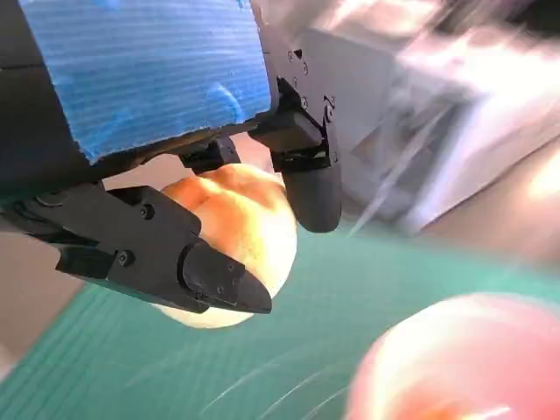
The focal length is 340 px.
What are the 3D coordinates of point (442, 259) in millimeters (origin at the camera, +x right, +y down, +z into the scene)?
(186, 54, 388)

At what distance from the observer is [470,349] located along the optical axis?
0.738ft

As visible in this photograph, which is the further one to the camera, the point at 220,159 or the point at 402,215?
the point at 402,215

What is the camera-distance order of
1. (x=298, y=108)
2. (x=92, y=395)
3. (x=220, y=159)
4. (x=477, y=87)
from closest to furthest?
(x=298, y=108), (x=220, y=159), (x=92, y=395), (x=477, y=87)

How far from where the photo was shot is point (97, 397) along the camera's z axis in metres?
0.223

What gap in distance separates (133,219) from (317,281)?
0.276 meters

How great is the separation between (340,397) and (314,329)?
5.8 cm

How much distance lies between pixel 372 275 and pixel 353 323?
68mm

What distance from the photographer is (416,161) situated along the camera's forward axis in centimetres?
117.5

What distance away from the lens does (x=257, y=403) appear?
0.780 ft

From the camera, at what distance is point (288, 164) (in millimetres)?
144

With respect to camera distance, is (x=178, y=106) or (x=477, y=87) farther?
(x=477, y=87)

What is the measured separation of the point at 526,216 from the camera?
1.538 meters

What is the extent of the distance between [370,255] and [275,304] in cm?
13.3

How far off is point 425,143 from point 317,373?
40.59 inches

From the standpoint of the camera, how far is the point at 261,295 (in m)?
0.119

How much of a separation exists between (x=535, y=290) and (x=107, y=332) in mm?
421

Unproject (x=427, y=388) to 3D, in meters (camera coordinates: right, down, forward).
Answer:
(0.098, 0.116, 0.223)

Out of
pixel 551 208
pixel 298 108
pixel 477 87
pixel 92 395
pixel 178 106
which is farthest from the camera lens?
pixel 551 208

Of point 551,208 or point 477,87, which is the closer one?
point 477,87

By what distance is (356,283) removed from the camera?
344 mm

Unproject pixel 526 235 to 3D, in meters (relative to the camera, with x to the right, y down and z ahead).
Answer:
(1.044, 0.100, 1.433)

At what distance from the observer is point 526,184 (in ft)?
5.764
